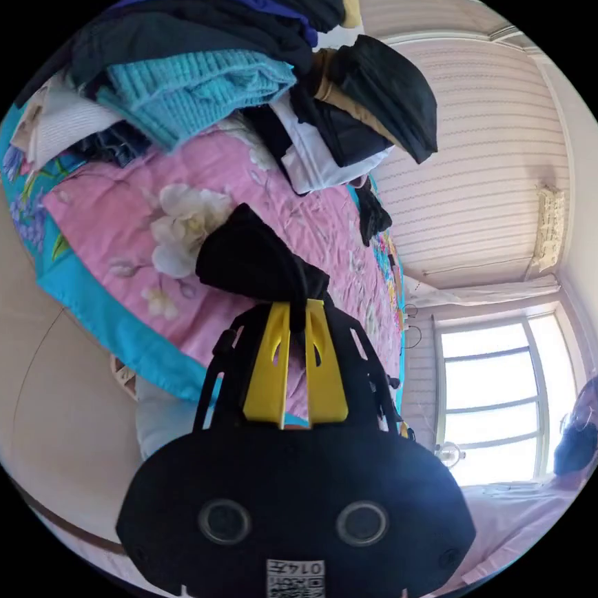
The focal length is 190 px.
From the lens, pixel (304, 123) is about 0.265 m away.
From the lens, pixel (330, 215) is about 0.580 m away.
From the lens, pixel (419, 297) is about 2.449 m away.
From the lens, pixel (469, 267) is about 2.028 m away.
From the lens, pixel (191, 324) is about 0.219 m away.
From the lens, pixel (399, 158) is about 1.518 m away.
